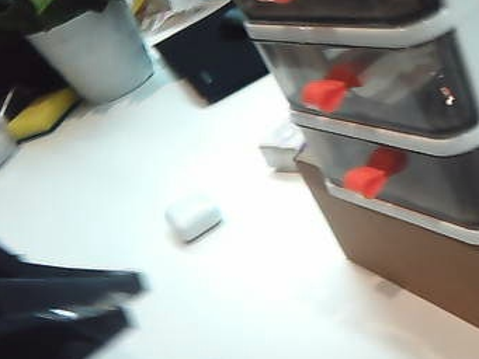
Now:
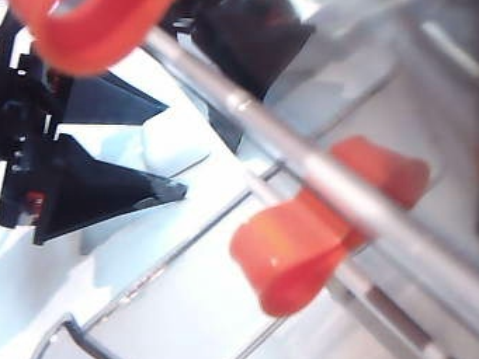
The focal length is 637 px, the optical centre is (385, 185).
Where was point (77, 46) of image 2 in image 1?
moved
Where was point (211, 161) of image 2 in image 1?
[224, 222]
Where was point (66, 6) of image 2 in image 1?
moved
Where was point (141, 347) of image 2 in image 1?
[197, 336]
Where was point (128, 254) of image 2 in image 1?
[170, 291]
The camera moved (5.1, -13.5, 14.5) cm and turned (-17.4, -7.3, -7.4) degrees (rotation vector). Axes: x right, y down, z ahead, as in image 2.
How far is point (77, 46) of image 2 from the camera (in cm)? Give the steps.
Same point in image 1: it moved, so can't triangulate
Estimated depth: about 6.5 cm
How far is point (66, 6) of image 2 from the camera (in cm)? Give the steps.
Same point in image 1: it moved, so can't triangulate
Estimated depth: about 6.4 cm
